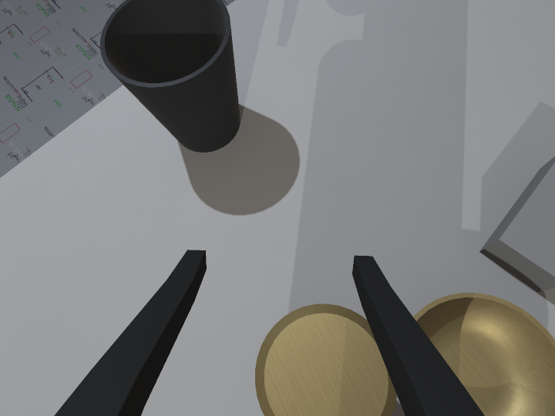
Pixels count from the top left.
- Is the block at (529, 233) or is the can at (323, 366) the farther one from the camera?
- The block
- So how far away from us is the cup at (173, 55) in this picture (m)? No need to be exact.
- About 0.31 m
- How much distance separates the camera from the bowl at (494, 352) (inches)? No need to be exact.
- About 10 in
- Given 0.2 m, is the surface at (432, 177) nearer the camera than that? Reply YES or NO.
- NO
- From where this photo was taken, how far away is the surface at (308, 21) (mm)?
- About 375 mm
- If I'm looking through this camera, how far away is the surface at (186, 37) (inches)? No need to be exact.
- About 12 in
